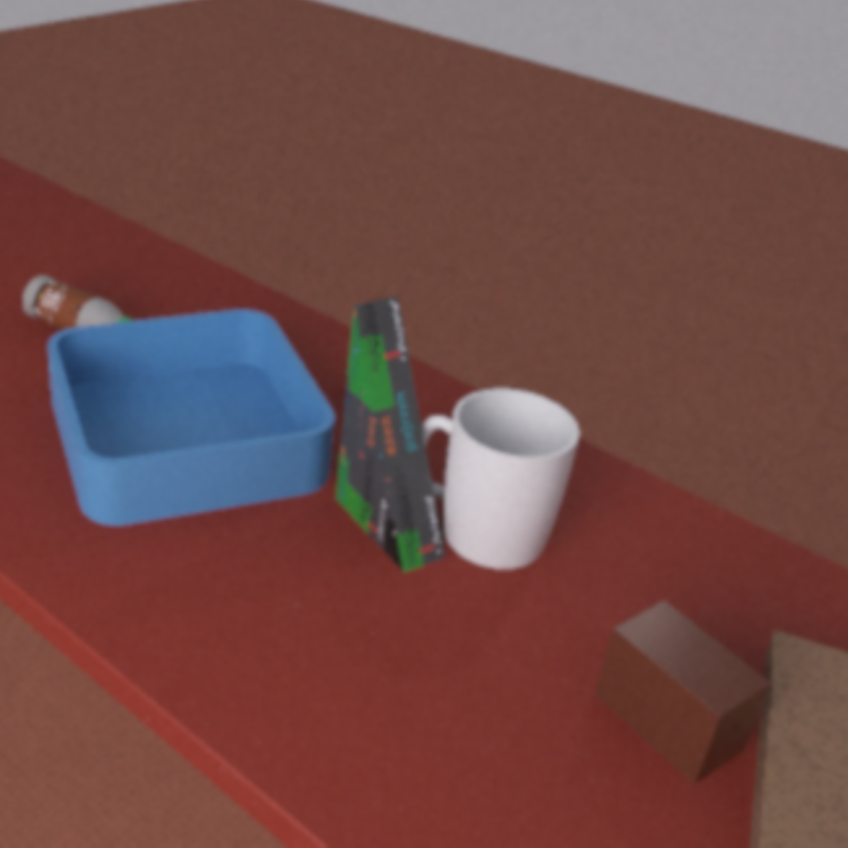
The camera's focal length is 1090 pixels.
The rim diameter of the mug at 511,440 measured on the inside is 3.6 inches.
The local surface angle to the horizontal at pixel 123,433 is 0 deg.
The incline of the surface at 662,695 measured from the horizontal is 90 deg.
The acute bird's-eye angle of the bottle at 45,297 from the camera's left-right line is 29 deg.
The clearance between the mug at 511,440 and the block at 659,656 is 4.7 inches.
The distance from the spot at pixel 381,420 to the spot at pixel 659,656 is 10.6 inches.
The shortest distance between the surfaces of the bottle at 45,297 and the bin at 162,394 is 1.2 inches.
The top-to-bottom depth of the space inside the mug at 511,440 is 4.4 inches.
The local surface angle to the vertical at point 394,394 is 29 deg.
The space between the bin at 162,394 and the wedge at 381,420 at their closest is 0.7 inches.
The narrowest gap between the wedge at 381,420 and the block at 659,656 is 6.6 inches.
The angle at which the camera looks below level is 33 deg.
